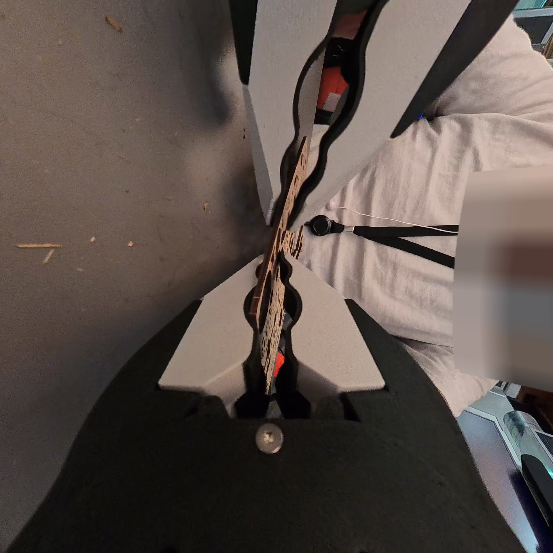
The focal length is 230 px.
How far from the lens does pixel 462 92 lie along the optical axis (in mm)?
313

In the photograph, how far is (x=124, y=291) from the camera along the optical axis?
0.098 meters

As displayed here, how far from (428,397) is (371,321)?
0.029 metres

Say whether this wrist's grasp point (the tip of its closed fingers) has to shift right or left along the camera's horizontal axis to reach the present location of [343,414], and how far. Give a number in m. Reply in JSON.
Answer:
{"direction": "right", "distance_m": 0.017}

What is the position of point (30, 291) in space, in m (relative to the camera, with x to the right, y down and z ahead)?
(-0.075, 0.004, 0.071)

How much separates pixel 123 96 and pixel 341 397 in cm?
12.0

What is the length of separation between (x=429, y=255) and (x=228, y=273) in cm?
31.0

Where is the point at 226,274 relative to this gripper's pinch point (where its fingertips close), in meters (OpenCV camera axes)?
(-0.033, 0.013, 0.006)

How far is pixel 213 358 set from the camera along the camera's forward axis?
0.072 meters

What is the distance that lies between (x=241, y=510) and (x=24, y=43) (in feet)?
0.384

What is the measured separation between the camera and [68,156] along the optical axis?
0.235 feet

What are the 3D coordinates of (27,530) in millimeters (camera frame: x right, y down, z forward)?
(-45, 46, 42)

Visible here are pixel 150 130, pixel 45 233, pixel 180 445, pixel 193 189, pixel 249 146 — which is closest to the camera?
pixel 180 445

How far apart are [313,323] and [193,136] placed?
0.101 m

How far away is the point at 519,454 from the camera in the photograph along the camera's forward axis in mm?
1658

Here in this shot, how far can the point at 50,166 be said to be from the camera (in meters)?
0.068

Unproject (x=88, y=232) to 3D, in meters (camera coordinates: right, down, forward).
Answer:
(-0.066, -0.015, 0.081)

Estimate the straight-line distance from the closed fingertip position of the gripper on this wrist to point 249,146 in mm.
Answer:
71

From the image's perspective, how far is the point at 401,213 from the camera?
0.334m

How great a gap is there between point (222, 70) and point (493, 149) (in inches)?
14.71

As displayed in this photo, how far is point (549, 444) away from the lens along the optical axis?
222.2 cm

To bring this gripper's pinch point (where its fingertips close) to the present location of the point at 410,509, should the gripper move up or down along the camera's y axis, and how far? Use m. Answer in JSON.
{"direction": "down", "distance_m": 0.055}

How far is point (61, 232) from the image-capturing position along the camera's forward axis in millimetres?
74

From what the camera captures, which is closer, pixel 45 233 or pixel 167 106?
pixel 45 233

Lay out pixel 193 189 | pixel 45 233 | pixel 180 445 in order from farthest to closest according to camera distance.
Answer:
pixel 193 189
pixel 45 233
pixel 180 445

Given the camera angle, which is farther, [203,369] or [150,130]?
[150,130]
